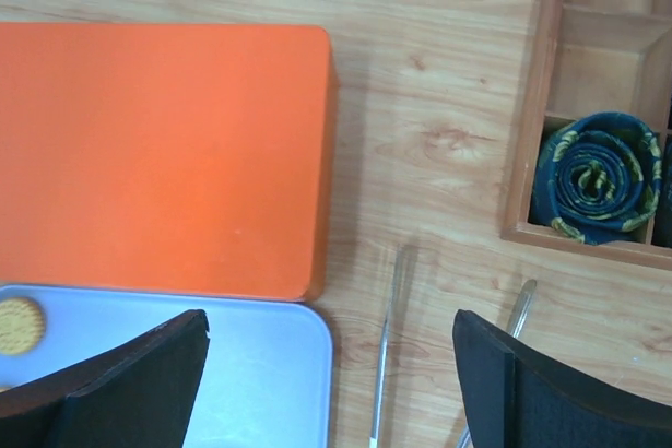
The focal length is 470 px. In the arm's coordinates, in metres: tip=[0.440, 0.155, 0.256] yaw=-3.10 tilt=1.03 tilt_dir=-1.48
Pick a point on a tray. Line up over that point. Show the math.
Tray: at (260, 415)
Going straight down, the gripper lands at: (365, 330)
Error right in the picture ≈ -0.085 m
Error up in the picture ≈ -0.068 m
Picture right, in the arm's axes = (cos(yaw), sin(yaw)) = (cos(-3.10), sin(-3.10)) = (-0.999, -0.042)
Picture up, in the arm's axes = (-sin(yaw), cos(yaw)) = (0.042, -0.999)
Move = error right × picture right + error up × picture up = -0.085 × (-0.999, -0.042) + (-0.068) × (0.042, -0.999) = (0.082, 0.072) m
Goal = tip + move = (0.440, 0.155) + (0.082, 0.072) = (0.522, 0.227) m
Distance to move = √(0.082² + 0.072²) = 0.109 m
Lined up before moving (within 0.02 m)? 0.109 ≥ 0.02, so no
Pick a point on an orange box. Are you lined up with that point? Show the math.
Orange box: at (121, 166)
Going straight down, the gripper lands at: (365, 330)
Error right in the picture ≈ -0.172 m
Error up in the picture ≈ 0.116 m
Picture right, in the arm's axes = (cos(yaw), sin(yaw)) = (cos(-3.10), sin(-3.10)) = (-0.999, -0.042)
Picture up, in the arm's axes = (-sin(yaw), cos(yaw)) = (0.042, -0.999)
Move = error right × picture right + error up × picture up = -0.172 × (-0.999, -0.042) + 0.116 × (0.042, -0.999) = (0.177, -0.109) m
Goal = tip + move = (0.440, 0.155) + (0.177, -0.109) = (0.617, 0.046) m
Distance to move = √(0.177² + (-0.109)²) = 0.208 m
Lined up (within 0.02 m)? 0.208 ≥ 0.02, so no
